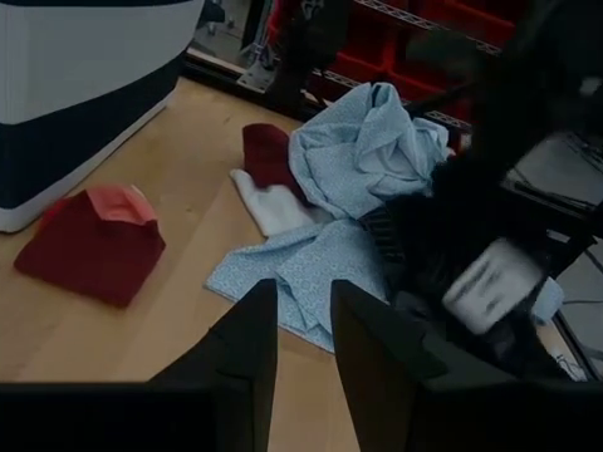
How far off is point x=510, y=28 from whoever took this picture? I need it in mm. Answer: about 1794 millimetres
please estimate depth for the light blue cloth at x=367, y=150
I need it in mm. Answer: about 452 millimetres
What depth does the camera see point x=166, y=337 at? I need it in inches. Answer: about 9.9 inches
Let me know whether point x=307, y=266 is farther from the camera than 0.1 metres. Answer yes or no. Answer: yes
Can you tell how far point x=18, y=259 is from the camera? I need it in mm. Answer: about 248 millimetres
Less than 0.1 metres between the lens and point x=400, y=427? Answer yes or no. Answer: yes
